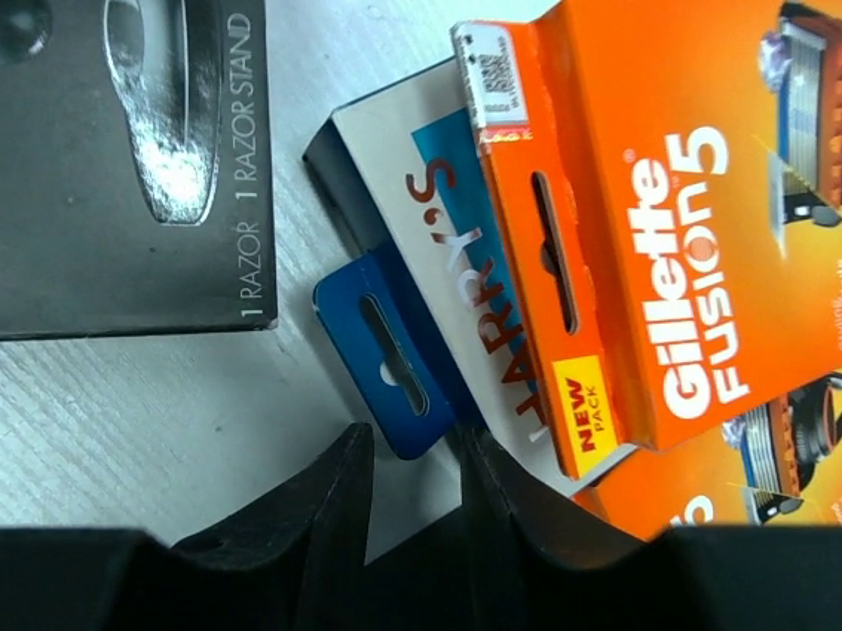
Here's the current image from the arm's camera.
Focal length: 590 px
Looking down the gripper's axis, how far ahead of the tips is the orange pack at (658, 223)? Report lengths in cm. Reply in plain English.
For the fingertips to be even with the orange pack at (658, 223), the arm must advance 2.1 centimetres.
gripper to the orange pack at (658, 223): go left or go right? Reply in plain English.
The orange pack at (658, 223) lies to the gripper's right.
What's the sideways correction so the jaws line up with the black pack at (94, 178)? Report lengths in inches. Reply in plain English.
The left/right displacement of the black pack at (94, 178) relative to the tool tip is 1.9 inches to the left.
